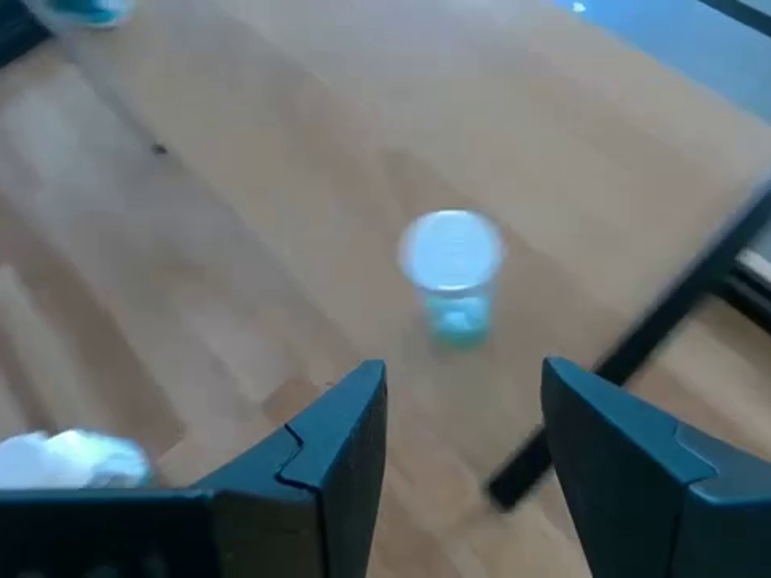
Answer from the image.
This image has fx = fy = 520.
For the jaws to reach the white cap at (450,251), they need to travel 0.2 cm left, 1.3 cm up and 5.2 cm forward.
